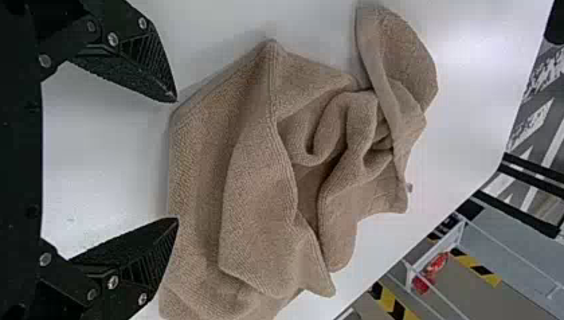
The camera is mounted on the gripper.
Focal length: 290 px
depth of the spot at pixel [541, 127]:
372.0 centimetres
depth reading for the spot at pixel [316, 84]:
23.2 centimetres
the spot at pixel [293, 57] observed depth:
23.4 centimetres
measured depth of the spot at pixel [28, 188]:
10.3 centimetres
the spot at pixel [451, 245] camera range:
201.9 centimetres
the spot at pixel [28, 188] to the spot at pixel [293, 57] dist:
18.8 centimetres
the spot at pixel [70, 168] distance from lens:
18.4 centimetres
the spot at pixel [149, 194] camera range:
22.2 centimetres
